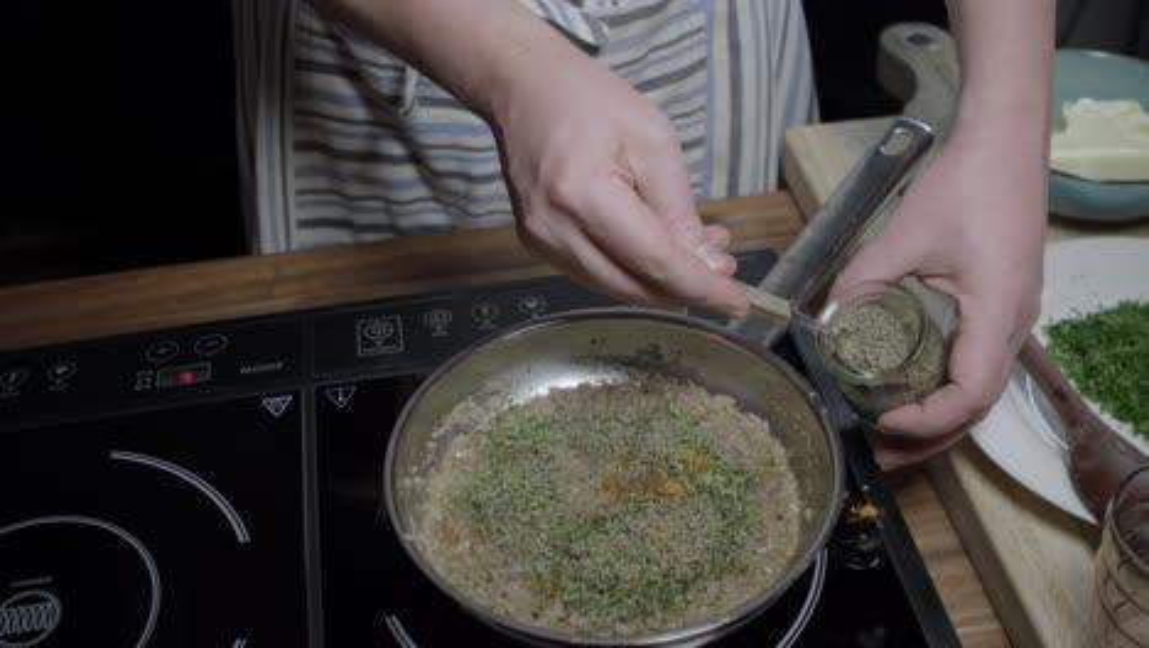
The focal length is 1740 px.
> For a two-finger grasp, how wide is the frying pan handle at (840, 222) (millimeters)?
26
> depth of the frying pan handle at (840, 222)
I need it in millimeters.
917
